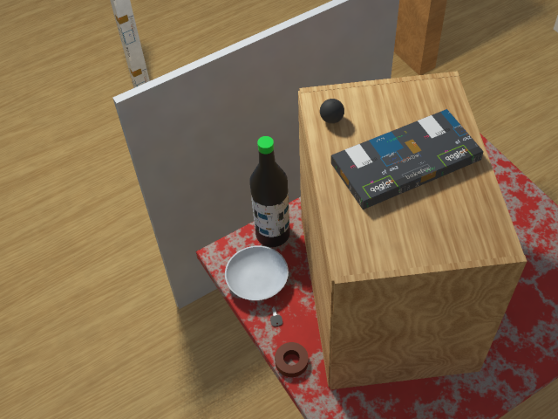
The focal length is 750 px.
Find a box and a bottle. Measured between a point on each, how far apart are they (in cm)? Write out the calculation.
Box: at (405, 158), depth ~ 121.3 cm
Bottle: at (269, 197), depth ~ 147.9 cm
Difference across the image ~ 23.2 cm
Depth difference = 147.9 - 121.3 = 26.6 cm
Distance = sqrt(difference across the image**2 + depth difference**2) = sqrt(23.2**2 + 26.6**2) = 35.3 cm
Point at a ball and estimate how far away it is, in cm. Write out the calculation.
Pixel: (331, 111)
Opposite edges: (332, 99), (332, 123)
Size in the image = 123 - 99 = 24 px
Actual size ~ 4.1 cm
Distance from the camera = focal length * actual size / size in the image = 750 * 4.1 / 24 = 128.1 cm
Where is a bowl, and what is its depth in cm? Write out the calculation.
Pixel: (256, 272)
Opposite edges: (236, 293), (277, 252)
Size in the image = sqrt((277 - 236)**2 + (293 - 252)**2) = 58 px
Actual size ~ 12.4 cm
Distance from the camera = focal length * actual size / size in the image = 750 * 12.4 / 58 = 160.3 cm
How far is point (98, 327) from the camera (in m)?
2.283
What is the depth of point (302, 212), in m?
1.586
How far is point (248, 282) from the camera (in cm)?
156.8
